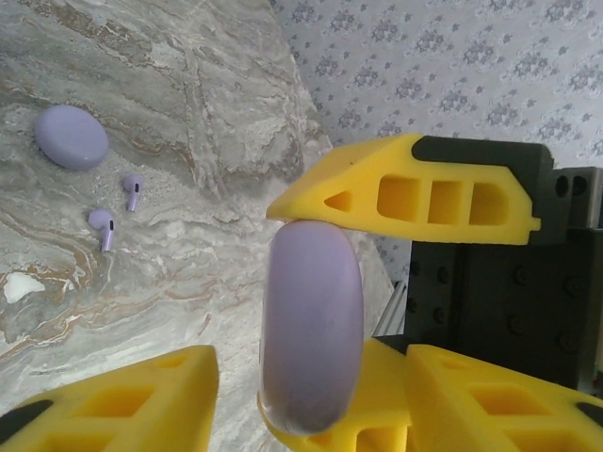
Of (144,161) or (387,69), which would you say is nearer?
(144,161)

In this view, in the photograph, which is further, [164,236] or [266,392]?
[164,236]

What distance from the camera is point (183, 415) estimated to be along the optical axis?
0.068 m

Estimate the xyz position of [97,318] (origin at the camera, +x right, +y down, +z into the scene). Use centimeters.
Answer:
(-14.6, 6.7, 26.5)

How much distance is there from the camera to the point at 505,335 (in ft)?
0.345

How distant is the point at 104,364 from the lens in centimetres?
25.9

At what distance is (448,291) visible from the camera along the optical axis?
11.5cm

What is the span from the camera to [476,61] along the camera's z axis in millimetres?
653

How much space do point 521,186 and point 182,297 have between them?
299 millimetres

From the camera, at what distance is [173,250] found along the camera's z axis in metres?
0.339

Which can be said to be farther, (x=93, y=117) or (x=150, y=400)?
(x=93, y=117)

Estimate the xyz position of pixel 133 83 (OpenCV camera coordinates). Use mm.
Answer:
(-163, -140, 359)

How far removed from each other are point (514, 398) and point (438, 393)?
1.4 cm

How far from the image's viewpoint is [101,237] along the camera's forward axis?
285 mm

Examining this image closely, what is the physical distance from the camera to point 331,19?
73.5cm

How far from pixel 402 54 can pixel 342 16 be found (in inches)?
5.64

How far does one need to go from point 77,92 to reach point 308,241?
31.8cm
